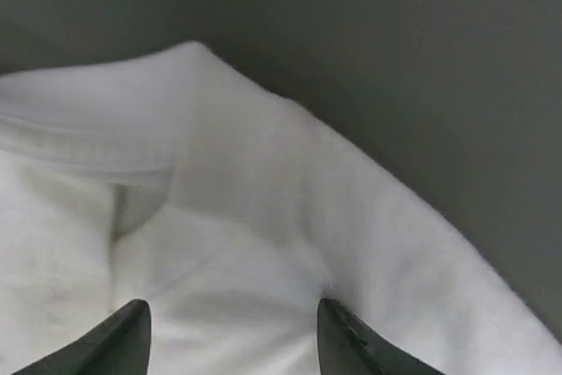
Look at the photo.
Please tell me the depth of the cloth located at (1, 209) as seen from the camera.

0.154 m

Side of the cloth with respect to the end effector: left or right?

Left

